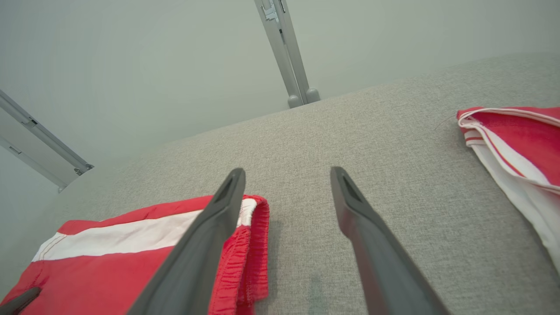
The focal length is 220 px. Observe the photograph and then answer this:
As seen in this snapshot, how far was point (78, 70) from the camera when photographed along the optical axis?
64.0 centimetres

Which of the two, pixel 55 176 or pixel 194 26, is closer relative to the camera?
pixel 194 26

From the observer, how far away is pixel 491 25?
0.455m

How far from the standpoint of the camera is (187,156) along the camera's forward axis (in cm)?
37.7

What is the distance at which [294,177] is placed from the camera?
0.248 m

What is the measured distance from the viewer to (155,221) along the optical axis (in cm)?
25.2

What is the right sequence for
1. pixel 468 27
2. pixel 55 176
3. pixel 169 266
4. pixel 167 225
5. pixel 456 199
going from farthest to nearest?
pixel 55 176 > pixel 468 27 > pixel 167 225 > pixel 456 199 > pixel 169 266

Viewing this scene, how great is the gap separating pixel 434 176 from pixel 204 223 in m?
0.207

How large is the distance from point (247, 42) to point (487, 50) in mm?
594

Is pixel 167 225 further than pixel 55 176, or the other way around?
pixel 55 176

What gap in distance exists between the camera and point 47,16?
538 mm

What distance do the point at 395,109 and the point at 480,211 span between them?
0.162m

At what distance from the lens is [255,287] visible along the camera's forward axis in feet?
0.533

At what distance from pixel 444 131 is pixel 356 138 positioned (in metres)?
0.091

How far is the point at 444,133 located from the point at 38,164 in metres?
1.203

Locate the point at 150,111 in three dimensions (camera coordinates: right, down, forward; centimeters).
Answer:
(-44.0, -15.2, 72.9)

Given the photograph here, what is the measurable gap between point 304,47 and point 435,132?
449 mm

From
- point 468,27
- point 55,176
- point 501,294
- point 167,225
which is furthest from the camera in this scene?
point 55,176

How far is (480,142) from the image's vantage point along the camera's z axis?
190 millimetres

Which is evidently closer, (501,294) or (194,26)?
(501,294)

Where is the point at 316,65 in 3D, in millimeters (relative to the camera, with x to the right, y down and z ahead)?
(106, -256, 605)

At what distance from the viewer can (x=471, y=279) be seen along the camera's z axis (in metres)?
0.136

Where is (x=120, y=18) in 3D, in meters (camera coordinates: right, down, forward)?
(-0.415, -0.361, 0.543)
